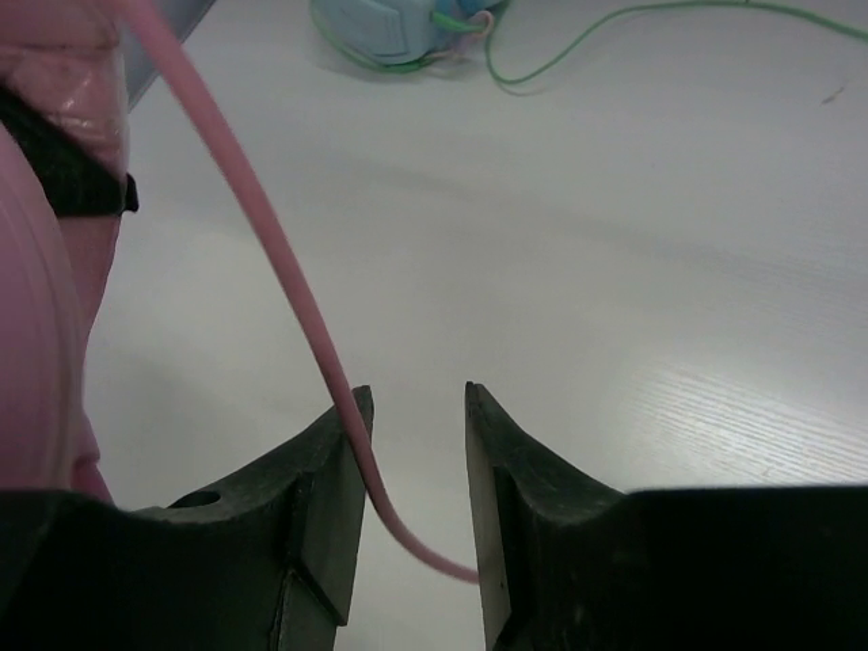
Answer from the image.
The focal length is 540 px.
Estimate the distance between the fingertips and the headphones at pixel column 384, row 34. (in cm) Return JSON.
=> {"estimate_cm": 40}
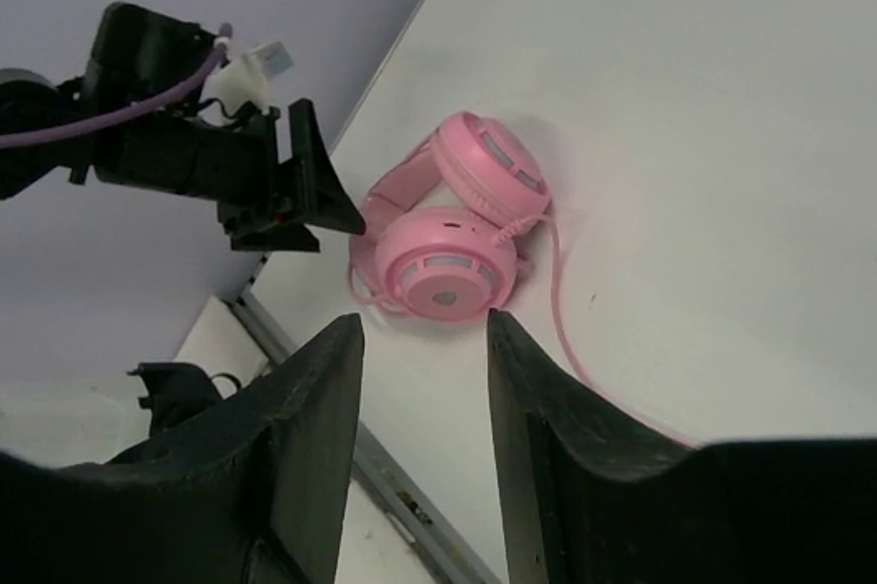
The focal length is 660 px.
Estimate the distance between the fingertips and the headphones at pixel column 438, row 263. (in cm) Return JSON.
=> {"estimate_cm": 30}
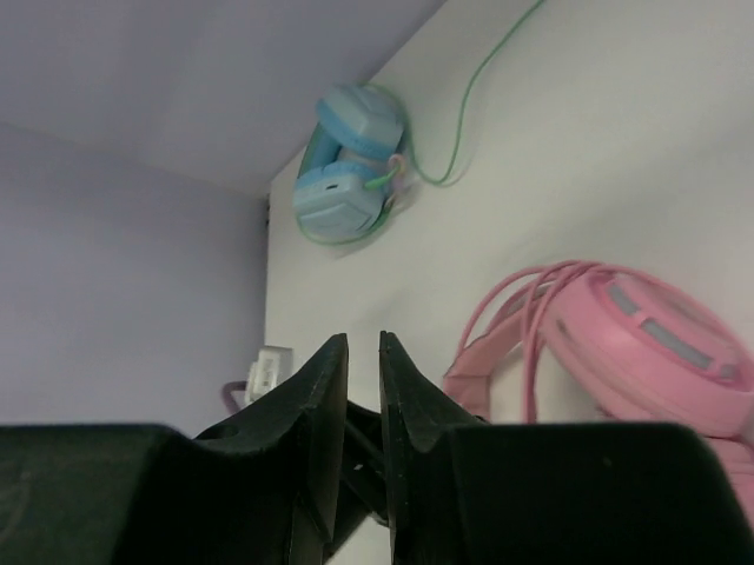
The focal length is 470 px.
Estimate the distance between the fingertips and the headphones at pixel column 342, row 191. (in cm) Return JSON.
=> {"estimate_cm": 35}
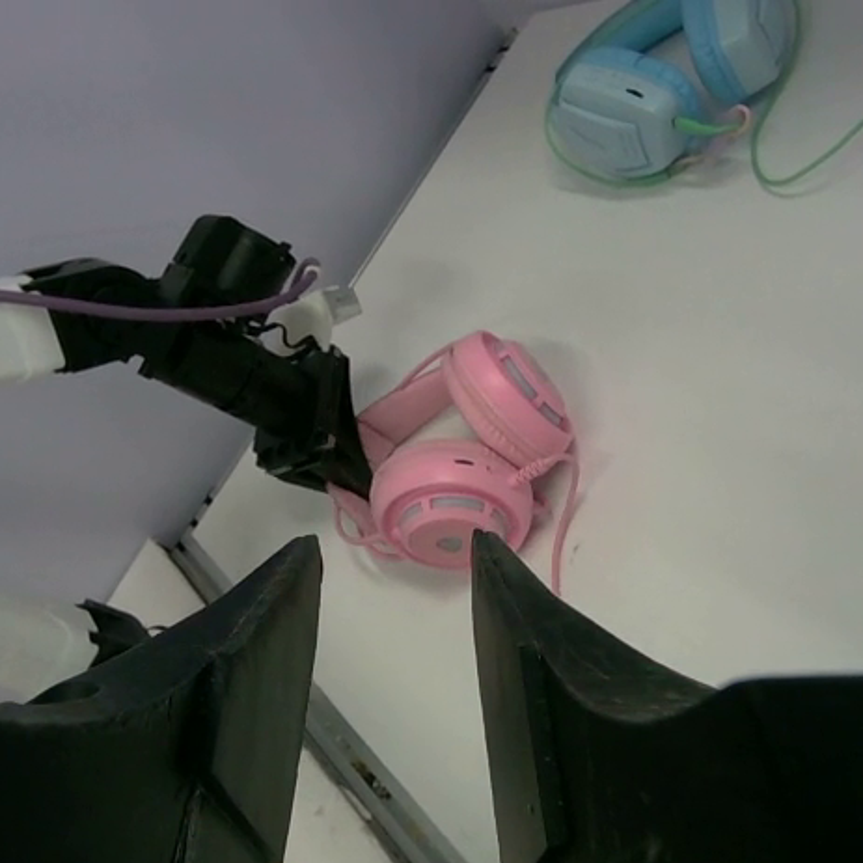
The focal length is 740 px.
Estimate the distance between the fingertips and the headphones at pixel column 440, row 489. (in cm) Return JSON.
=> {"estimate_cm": 31}
